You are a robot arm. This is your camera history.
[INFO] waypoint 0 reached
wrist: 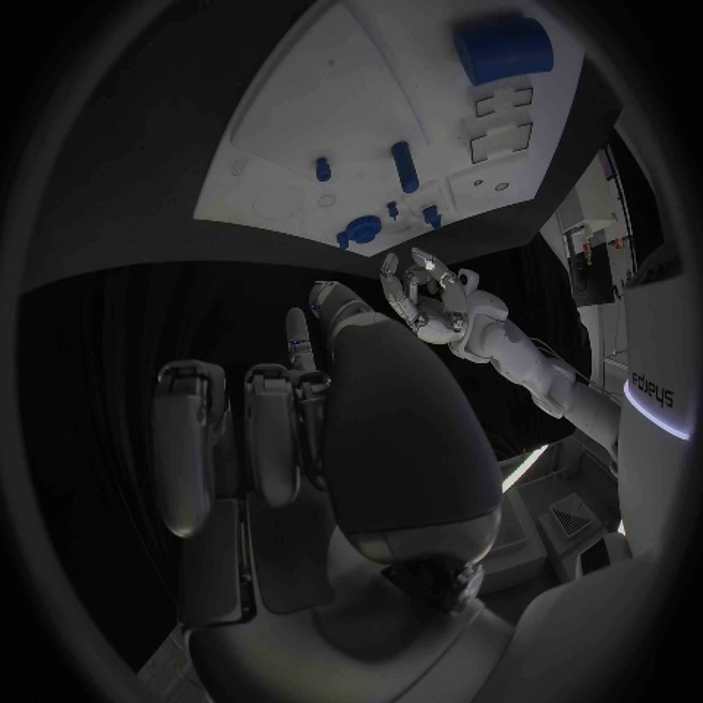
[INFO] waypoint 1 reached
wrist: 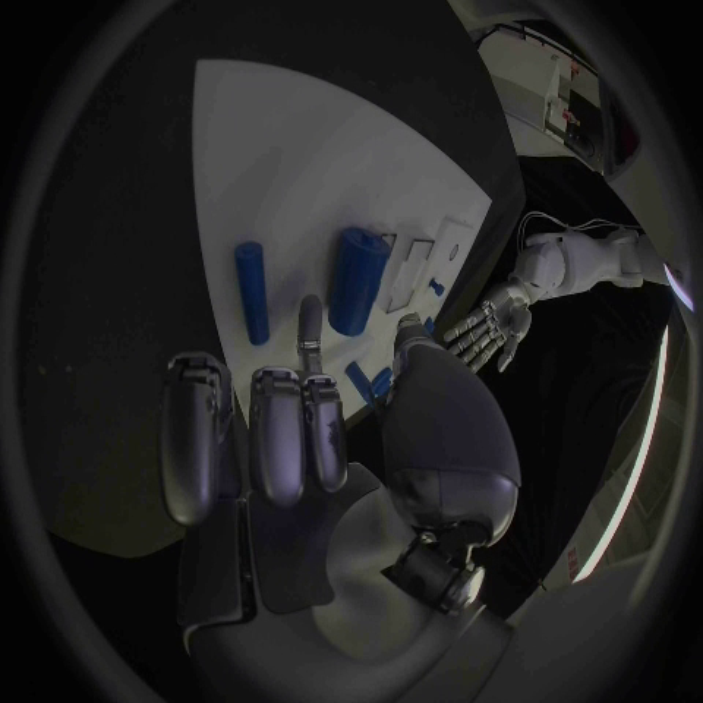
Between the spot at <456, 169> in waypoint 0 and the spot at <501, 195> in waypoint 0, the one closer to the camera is the spot at <456, 169> in waypoint 0.
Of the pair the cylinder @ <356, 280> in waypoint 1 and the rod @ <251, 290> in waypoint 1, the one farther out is the cylinder.
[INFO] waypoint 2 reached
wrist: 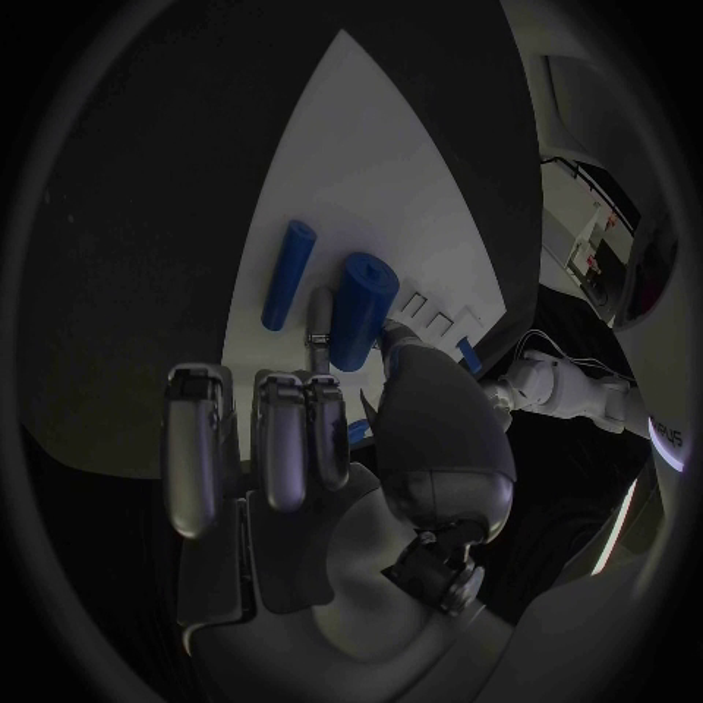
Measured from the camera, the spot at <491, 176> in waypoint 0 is 18.1 cm away.
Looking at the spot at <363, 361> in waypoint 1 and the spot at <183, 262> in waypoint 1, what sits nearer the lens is the spot at <183, 262> in waypoint 1.
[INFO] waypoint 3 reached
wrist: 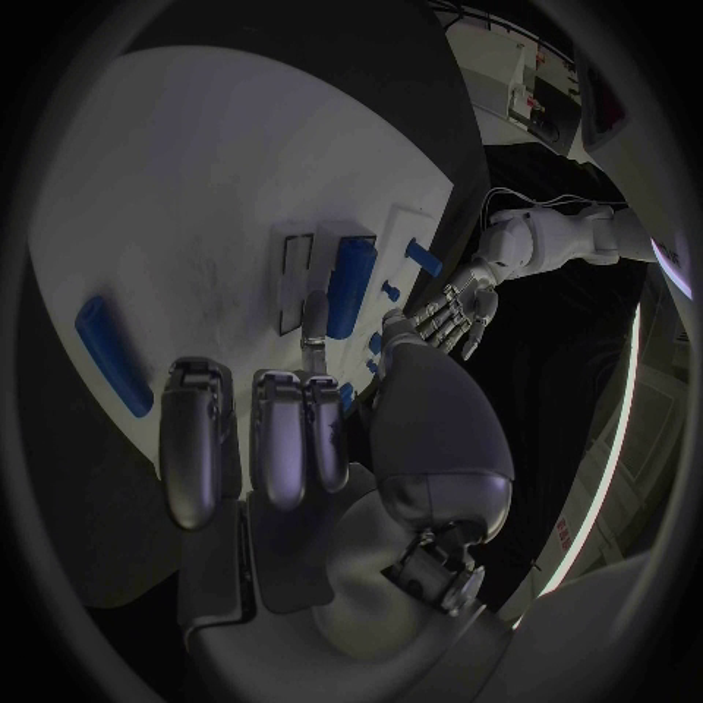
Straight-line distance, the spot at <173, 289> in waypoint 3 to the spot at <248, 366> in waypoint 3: 7.7 cm.
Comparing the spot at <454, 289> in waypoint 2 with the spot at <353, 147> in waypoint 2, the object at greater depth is the spot at <454, 289> in waypoint 2.
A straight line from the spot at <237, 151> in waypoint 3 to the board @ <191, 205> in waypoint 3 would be 3.1 cm long.
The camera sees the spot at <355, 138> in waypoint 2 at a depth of 7.5 cm.
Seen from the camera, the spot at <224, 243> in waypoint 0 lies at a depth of 24.4 cm.
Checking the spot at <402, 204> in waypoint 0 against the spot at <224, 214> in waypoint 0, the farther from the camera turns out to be the spot at <402, 204> in waypoint 0.
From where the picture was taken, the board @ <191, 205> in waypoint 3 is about 6.7 cm away.
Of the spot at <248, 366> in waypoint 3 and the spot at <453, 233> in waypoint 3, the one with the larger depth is the spot at <453, 233> in waypoint 3.
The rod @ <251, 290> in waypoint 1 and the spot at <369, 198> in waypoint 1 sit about 9.3 cm from each other.
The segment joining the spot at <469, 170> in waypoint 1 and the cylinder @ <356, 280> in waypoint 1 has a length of 19.2 cm.
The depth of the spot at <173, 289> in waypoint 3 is 7.9 cm.
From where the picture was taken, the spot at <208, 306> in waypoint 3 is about 10.0 cm away.
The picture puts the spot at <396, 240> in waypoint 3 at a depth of 21.1 cm.
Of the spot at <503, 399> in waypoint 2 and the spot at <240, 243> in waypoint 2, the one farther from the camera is the spot at <503, 399> in waypoint 2.
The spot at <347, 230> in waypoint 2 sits 11.3 cm from the camera.
